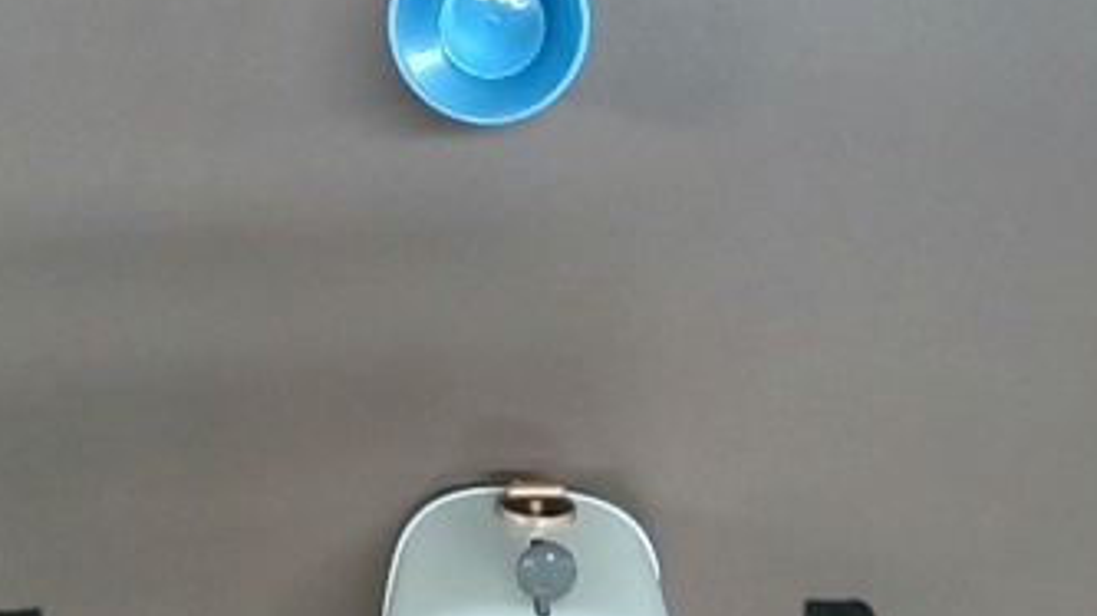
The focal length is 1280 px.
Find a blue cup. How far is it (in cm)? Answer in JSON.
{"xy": [485, 11], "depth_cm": 61.6}
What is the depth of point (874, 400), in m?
0.651
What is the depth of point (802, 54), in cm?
63.1
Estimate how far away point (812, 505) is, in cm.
65.8
